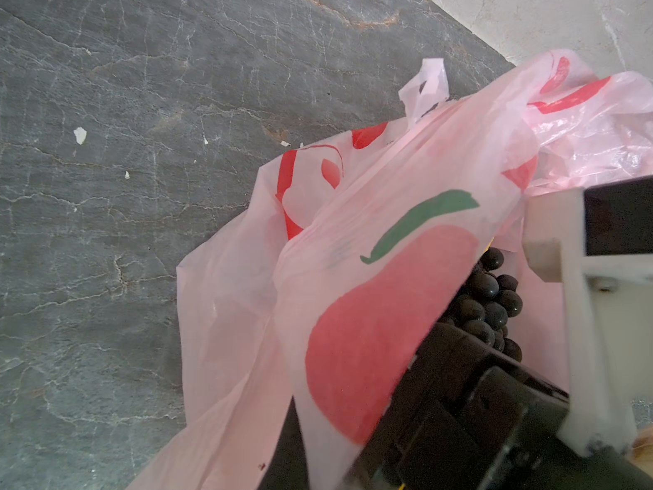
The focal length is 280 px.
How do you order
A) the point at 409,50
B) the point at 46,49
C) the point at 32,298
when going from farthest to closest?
the point at 409,50 > the point at 46,49 > the point at 32,298

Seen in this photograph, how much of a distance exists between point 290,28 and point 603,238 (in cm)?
26.2

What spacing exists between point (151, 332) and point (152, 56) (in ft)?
0.58

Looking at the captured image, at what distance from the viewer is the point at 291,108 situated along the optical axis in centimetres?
22.5

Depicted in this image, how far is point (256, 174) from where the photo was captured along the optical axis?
0.20 m

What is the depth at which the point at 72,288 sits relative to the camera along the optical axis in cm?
14.6

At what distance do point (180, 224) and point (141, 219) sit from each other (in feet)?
0.07

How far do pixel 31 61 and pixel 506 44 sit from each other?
1.656 ft

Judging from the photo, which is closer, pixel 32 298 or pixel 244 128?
pixel 32 298

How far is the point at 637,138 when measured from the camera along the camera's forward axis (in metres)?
0.14

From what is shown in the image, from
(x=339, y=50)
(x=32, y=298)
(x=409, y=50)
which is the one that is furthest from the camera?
(x=409, y=50)

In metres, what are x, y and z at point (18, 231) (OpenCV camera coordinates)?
(-0.164, -0.007, 0.141)

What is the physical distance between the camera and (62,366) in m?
0.14

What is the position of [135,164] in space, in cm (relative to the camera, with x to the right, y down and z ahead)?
(-12.2, -4.8, 17.0)

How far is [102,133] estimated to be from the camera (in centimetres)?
16.6

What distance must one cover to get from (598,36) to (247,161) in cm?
48.6

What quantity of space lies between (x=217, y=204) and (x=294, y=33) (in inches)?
6.59

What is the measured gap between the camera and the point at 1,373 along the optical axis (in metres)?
0.13

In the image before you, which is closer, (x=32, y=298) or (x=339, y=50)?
(x=32, y=298)

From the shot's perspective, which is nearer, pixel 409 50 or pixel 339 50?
pixel 339 50

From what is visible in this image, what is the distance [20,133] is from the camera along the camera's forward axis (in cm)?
14.9

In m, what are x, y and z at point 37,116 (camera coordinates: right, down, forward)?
(-0.170, -0.070, 0.154)

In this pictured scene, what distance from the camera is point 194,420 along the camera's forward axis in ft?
0.50
